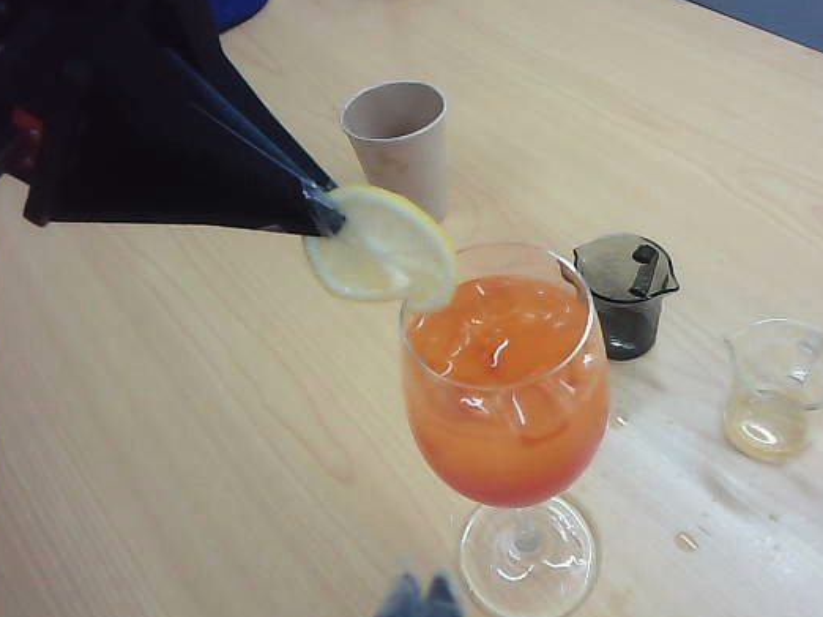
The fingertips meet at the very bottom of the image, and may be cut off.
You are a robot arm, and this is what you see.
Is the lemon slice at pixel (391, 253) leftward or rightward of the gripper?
left

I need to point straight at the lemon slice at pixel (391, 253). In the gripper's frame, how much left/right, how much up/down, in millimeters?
27 millimeters to the left, then 24 millimeters down

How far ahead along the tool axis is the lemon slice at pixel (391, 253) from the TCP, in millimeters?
approx. 146 millimeters

